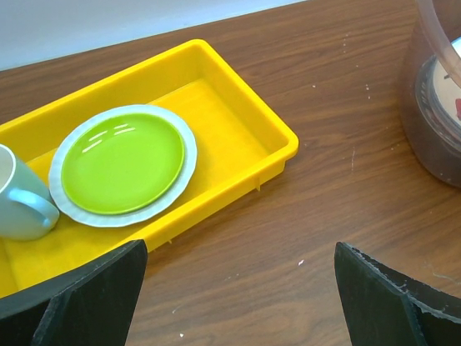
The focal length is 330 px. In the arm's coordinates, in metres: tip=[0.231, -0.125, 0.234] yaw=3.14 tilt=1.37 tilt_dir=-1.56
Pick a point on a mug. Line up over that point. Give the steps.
Mug: pixel (21, 212)
Spot straight below the gripper: (257, 326)
Gap right in the picture: about -0.240 m
Gap up in the picture: about 0.101 m
Picture right, in the arm's axes = (cos(yaw), sin(yaw)) = (cos(3.14), sin(3.14)) = (-1.000, 0.002)
Picture up, in the arm's axes = (-sin(yaw), cos(yaw)) = (-0.002, -1.000)
Move = gap right * picture right + gap up * picture up = -0.240 * (-1.000, 0.002) + 0.101 * (-0.002, -1.000) = (0.240, -0.101) m
Goal = tip + move = (0.231, -0.125) + (0.240, -0.101) = (0.471, -0.226) m
Distance to move = sqrt(0.240^2 + (-0.101)^2) = 0.260 m
Already lined up (within 0.02 m)? 0.260 >= 0.02, so no
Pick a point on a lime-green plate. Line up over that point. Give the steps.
Lime-green plate: pixel (124, 162)
Spot straight below the gripper: (257, 326)
Gap right in the picture: about -0.164 m
Gap up in the picture: about 0.188 m
Picture right, in the arm's axes = (cos(yaw), sin(yaw)) = (cos(3.14), sin(3.14)) = (-1.000, 0.002)
Picture up, in the arm's axes = (-sin(yaw), cos(yaw)) = (-0.002, -1.000)
Move = gap right * picture right + gap up * picture up = -0.164 * (-1.000, 0.002) + 0.188 * (-0.002, -1.000) = (0.164, -0.188) m
Goal = tip + move = (0.231, -0.125) + (0.164, -0.188) = (0.395, -0.313) m
Distance to move = sqrt(0.164^2 + (-0.188)^2) = 0.249 m
Already lined up (within 0.02 m)? 0.249 >= 0.02, so no
